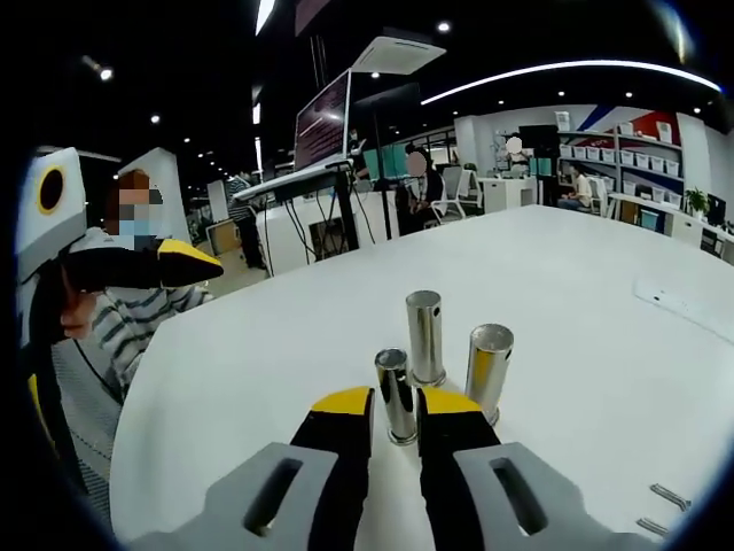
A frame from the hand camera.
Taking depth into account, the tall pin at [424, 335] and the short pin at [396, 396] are 1.7 inches apart.
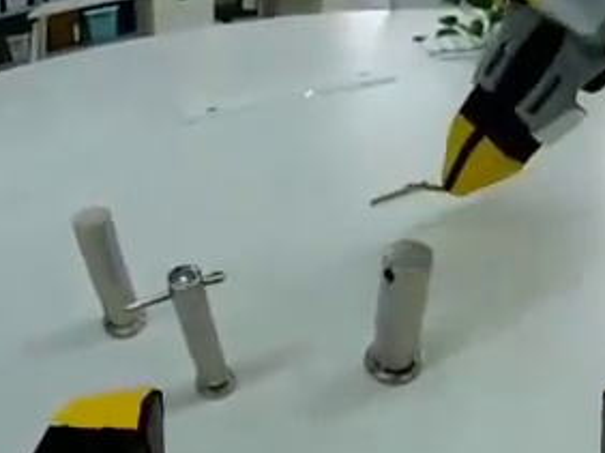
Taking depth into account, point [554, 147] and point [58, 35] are 182.1 inches apart.
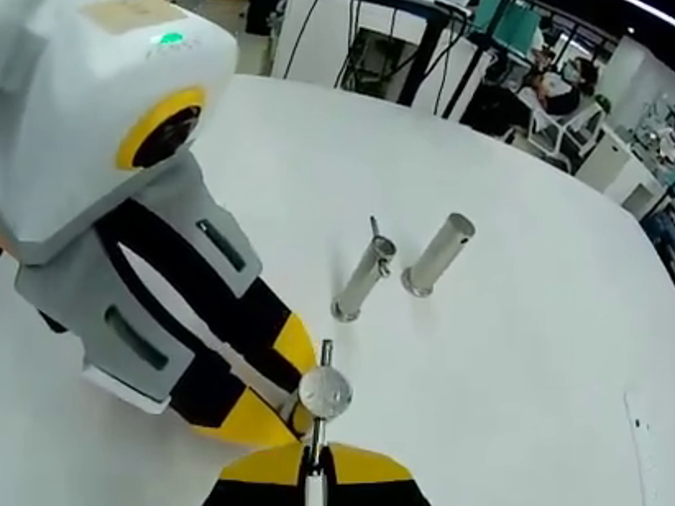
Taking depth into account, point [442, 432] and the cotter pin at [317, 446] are 4.3 inches apart.
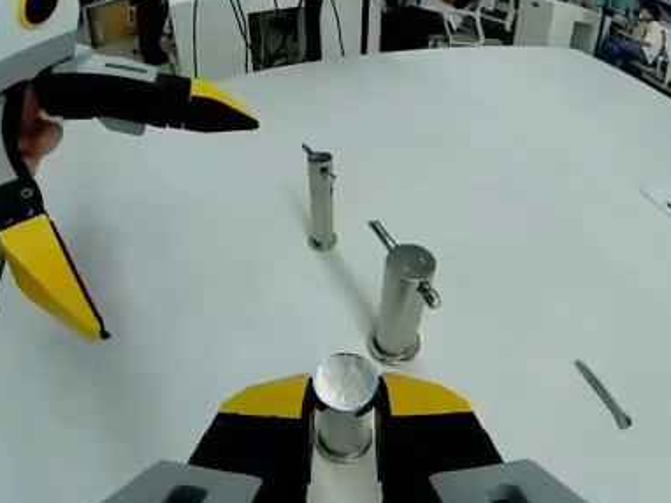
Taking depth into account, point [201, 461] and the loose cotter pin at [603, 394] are 7.7 inches apart.
